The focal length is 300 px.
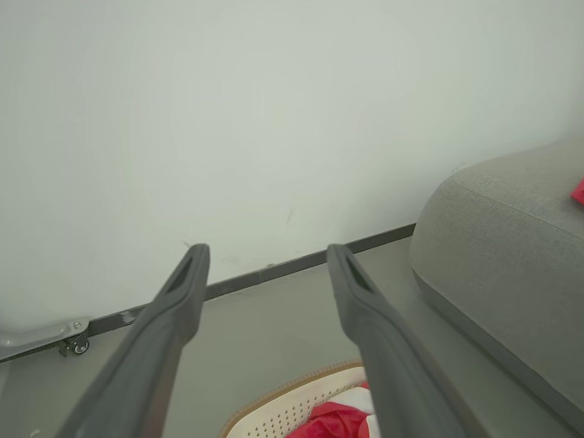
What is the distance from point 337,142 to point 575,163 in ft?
1.523

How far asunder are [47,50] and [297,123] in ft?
1.624

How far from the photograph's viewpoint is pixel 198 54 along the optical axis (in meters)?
0.567

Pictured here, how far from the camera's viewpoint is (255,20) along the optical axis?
57.8 centimetres

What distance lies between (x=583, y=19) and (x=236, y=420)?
138.4 cm

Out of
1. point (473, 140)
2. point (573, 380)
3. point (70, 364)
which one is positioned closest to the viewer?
point (573, 380)

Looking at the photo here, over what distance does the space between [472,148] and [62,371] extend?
1.289m

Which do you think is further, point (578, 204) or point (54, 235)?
point (54, 235)

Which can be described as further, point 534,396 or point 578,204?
point 534,396

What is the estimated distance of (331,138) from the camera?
29.63 inches

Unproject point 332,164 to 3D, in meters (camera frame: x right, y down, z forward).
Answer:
(0.105, -0.143, 0.789)

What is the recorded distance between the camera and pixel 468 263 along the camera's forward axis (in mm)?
557

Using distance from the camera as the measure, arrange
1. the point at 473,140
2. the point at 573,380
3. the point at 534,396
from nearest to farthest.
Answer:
1. the point at 573,380
2. the point at 534,396
3. the point at 473,140

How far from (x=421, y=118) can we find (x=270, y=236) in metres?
0.523

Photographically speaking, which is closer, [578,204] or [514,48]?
[578,204]

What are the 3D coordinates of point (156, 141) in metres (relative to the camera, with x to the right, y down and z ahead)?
(-0.284, -0.162, 0.602)

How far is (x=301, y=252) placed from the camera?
0.886 metres

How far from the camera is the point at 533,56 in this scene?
34.23 inches

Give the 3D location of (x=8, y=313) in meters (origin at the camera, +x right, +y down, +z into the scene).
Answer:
(-0.666, 0.221, 0.616)

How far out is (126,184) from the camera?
612 mm

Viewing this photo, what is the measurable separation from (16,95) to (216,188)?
1.327ft

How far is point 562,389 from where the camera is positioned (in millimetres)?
440

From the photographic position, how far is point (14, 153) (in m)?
0.512
